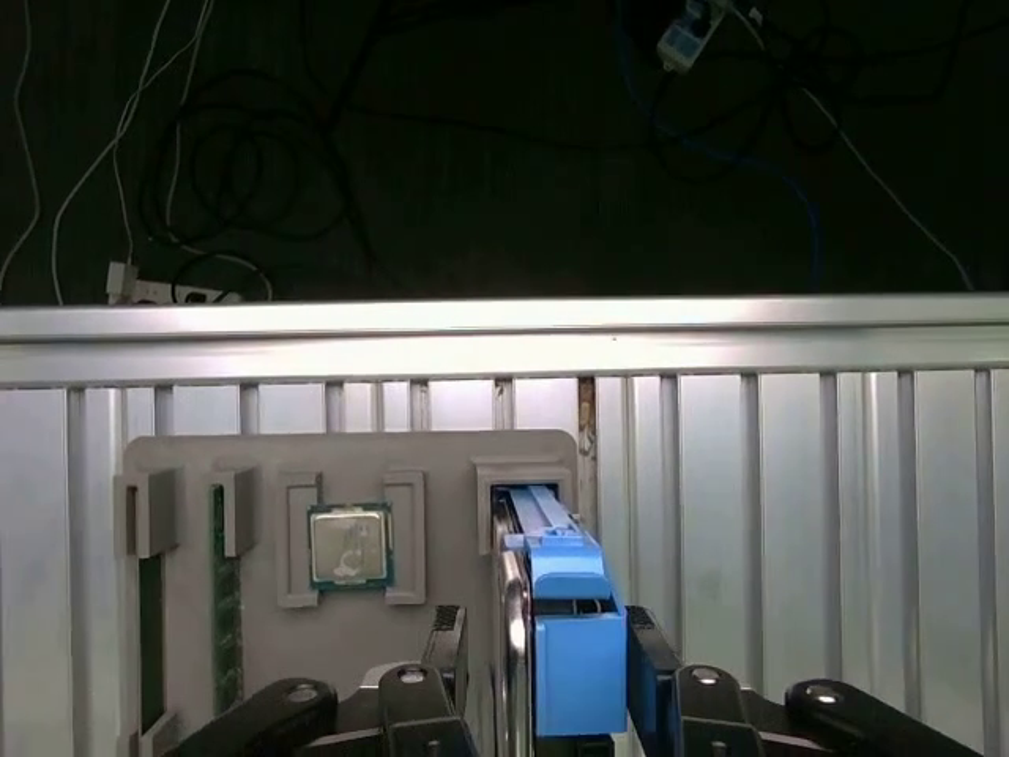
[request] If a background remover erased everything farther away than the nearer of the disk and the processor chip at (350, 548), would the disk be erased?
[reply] No.
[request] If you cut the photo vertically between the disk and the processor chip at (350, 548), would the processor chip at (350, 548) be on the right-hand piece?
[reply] No.
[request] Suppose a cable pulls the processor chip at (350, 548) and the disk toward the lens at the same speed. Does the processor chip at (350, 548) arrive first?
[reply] No.
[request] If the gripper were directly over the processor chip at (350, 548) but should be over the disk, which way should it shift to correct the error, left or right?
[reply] Right.
